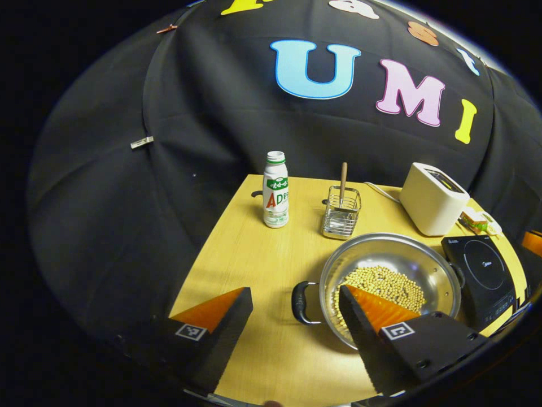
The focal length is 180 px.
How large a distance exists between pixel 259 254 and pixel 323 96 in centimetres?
62.5

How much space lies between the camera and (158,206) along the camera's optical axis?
2.151 feet

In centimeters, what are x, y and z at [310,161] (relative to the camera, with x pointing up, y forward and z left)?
(19.2, 70.2, -15.8)

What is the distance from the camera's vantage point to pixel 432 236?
14.37 inches

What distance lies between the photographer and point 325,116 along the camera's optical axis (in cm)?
58.7

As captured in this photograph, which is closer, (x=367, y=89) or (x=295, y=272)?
(x=295, y=272)

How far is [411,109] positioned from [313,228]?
0.71 m

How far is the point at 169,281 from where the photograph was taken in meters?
0.65

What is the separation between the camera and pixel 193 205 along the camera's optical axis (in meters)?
0.77

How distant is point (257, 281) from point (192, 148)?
62.0 centimetres

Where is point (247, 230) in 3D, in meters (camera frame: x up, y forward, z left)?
(-0.074, 0.424, 0.057)

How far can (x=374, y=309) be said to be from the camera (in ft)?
0.28

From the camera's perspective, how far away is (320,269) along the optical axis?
1.063 ft

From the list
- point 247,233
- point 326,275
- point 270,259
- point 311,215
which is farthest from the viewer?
point 311,215

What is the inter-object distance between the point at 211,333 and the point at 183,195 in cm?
75.9

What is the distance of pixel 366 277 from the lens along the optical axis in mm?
290

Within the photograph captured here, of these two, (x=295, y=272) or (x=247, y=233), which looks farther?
(x=247, y=233)

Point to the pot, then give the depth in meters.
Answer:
(390, 271), 0.290 meters
